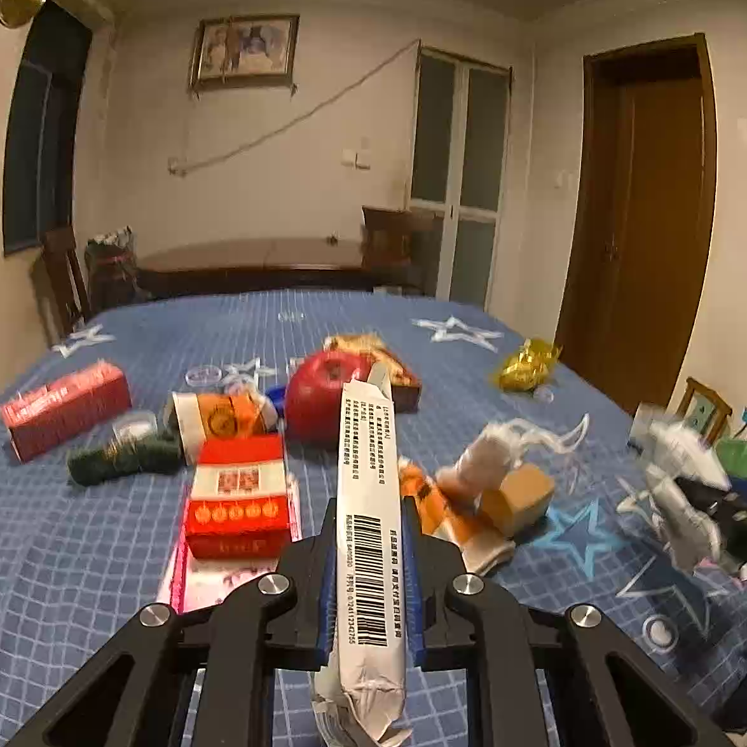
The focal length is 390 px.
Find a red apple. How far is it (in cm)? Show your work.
Location: (316, 385)
Endpoints: (300, 441), (341, 350)
Size in pixels = sqrt((341 - 300)^2 + (441 - 350)^2) = 100 px
Physical size ≈ 7.4 cm
Depth = focal length * physical size / size in pixels = 390 * 7.4 / 100 = 28.9 cm
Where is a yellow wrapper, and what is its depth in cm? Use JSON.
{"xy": [528, 368], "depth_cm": 40.5}
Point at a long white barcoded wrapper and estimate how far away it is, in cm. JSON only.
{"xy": [358, 692], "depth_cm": 7.6}
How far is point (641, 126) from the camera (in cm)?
123.2
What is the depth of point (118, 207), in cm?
171.6
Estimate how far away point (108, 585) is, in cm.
16.0
